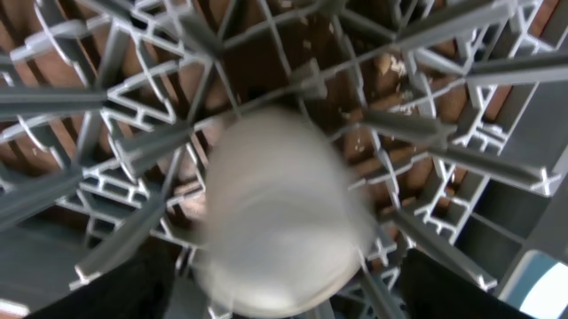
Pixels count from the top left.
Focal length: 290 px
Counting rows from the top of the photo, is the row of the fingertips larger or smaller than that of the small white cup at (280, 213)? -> larger
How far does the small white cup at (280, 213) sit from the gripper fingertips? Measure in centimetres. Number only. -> 1.7
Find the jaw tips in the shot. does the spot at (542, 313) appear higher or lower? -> lower
